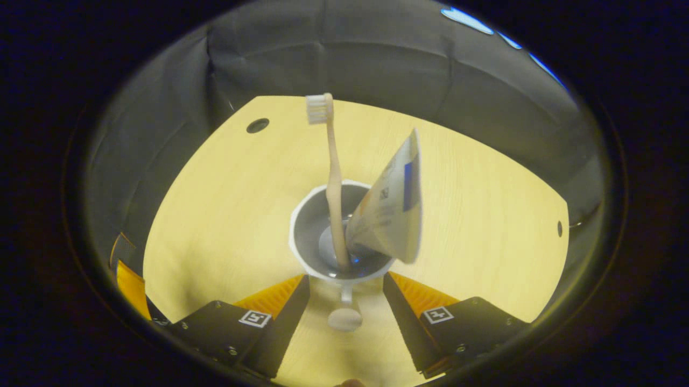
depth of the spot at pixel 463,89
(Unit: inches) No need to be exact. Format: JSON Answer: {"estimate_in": 9}
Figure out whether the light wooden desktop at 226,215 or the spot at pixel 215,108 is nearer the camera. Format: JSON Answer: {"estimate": "light wooden desktop at 226,215"}
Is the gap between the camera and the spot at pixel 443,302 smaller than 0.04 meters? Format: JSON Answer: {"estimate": false}
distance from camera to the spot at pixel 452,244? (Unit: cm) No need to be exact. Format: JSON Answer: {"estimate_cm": 23}
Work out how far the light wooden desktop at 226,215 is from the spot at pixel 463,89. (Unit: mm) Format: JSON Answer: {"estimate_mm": 562}
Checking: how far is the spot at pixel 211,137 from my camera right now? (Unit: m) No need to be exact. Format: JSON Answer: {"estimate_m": 0.35}
